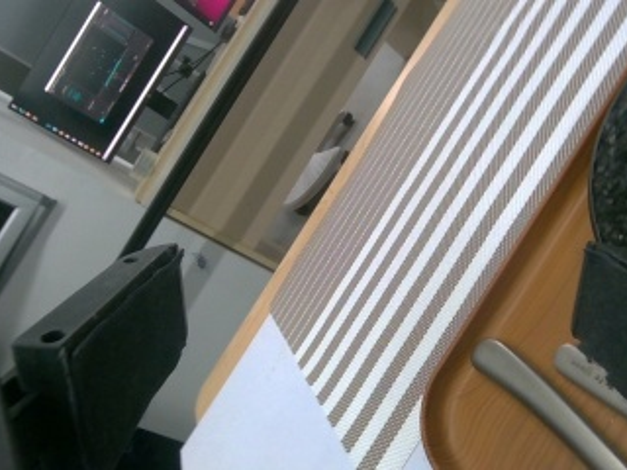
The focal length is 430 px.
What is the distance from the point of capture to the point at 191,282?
1.420m

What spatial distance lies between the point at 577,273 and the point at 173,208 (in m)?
1.316

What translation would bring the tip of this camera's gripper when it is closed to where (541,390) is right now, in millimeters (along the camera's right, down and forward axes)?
(77, 55, 52)

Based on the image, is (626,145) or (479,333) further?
(479,333)

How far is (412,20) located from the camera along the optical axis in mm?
1696

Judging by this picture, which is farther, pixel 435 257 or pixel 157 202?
pixel 157 202

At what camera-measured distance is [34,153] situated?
46.74 inches

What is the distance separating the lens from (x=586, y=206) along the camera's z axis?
195mm

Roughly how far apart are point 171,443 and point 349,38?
4.618 feet

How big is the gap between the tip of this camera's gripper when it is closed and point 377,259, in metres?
0.214

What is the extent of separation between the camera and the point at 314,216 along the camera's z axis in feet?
1.686

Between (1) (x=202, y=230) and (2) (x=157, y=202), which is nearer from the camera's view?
(2) (x=157, y=202)

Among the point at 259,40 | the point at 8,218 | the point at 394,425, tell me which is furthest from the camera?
the point at 8,218

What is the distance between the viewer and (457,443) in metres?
0.190

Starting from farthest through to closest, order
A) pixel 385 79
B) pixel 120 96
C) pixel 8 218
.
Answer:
1. pixel 385 79
2. pixel 120 96
3. pixel 8 218

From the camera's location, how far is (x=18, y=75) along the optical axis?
169.8cm

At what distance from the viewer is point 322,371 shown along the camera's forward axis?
30.8 centimetres

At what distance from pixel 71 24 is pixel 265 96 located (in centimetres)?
74.2

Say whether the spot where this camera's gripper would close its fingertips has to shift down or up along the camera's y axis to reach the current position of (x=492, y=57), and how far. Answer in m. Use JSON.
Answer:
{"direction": "up", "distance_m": 0.148}

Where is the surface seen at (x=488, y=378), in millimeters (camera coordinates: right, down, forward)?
(82, 67, 194)

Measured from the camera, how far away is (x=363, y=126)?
6.712 feet

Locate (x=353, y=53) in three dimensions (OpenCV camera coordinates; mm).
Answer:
(139, -622, 1449)

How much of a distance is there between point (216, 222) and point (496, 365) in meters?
1.307

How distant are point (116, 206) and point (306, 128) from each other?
2.142 ft

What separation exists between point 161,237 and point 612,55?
4.275ft

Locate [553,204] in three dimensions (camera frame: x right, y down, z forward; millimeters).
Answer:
(119, -15, 204)

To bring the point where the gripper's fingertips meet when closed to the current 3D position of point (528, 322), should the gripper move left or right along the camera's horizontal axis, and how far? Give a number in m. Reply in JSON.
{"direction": "right", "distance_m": 0.085}
